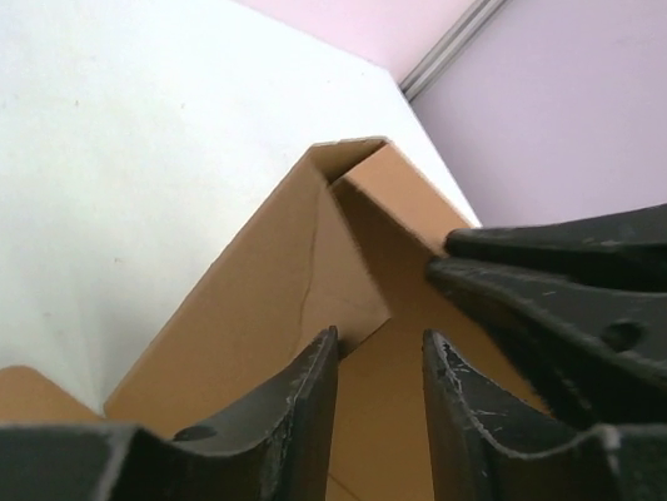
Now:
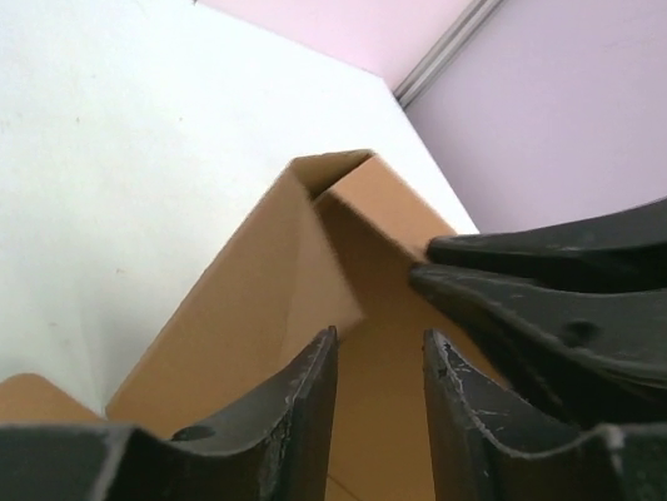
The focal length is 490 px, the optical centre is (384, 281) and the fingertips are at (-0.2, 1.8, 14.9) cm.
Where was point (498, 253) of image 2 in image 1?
[526, 247]
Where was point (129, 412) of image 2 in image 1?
[129, 408]
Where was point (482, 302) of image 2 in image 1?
[509, 299]
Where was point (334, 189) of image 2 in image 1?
[350, 176]
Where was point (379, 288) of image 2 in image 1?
[394, 283]
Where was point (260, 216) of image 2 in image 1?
[275, 204]
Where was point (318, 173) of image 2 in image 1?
[334, 160]
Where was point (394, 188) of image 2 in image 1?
[411, 178]
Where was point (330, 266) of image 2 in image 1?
[354, 260]
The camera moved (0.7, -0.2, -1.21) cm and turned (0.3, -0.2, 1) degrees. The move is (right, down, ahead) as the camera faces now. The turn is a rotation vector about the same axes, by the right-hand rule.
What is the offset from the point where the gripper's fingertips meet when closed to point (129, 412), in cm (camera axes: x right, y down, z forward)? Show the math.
In image 1: (129, 408)
Lens distortion: small
Without the rotation = (129, 408) rotated by (-0.3, 0.2, -1) degrees = (133, 415)
Parallax in x = 133 − 129 = 4 px, too small to triangulate
Depth ≈ 25.7 cm
Right of the camera = (x − centre x) × depth / focal length = (129 − 384) × 25.7 / 490 = -13.4 cm
Down from the camera = (y − centre y) × depth / focal length = (412 − 281) × 25.7 / 490 = 6.9 cm
Offset = (right, down, depth) − fingertips = (-13.4, 6.9, 25.7) − (-0.2, 1.8, 14.9) = (-13.2, 5.1, 10.8) cm
Between the fingers? no
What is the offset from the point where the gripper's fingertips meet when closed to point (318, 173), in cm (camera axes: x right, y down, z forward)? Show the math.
In image 1: (334, 160)
Lens distortion: small
Without the rotation = (334, 160) rotated by (-0.3, 0.2, -1) degrees = (334, 164)
Parallax in x = 334 − 318 = 16 px
Pixels from centre = 334 − 384 = -50 px
Depth = (focal length × move right − pixels from centre × move ahead) / parallax = (490 × 0.7 − (-50) × (-1.21)) / 16 = (343 − 60.5) / 16 = 282.5 / 16 = 17.7 cm
Right of the camera = (x − centre x) × depth / focal length = (318 − 384) × 17.7 / 490 = -2.4 cm
Down from the camera = (y − centre y) × depth / focal length = (173 − 281) × 17.7 / 490 = -3.9 cm
Offset = (right, down, depth) − fingertips = (-2.4, -3.9, 17.7) − (-0.2, 1.8, 14.9) = (-2.2, -5.7, 2.8) cm
Between the fingers? no
